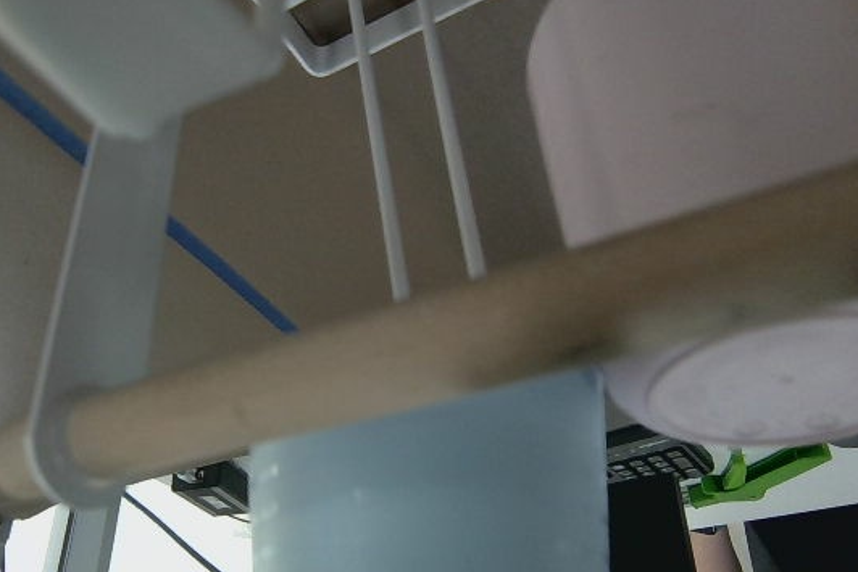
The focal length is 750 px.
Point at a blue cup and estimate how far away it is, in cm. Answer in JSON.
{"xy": [421, 550], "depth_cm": 9.9}
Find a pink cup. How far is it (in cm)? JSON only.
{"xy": [713, 102], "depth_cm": 12.1}
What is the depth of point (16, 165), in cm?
29.4
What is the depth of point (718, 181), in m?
0.115
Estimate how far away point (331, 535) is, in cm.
10.3
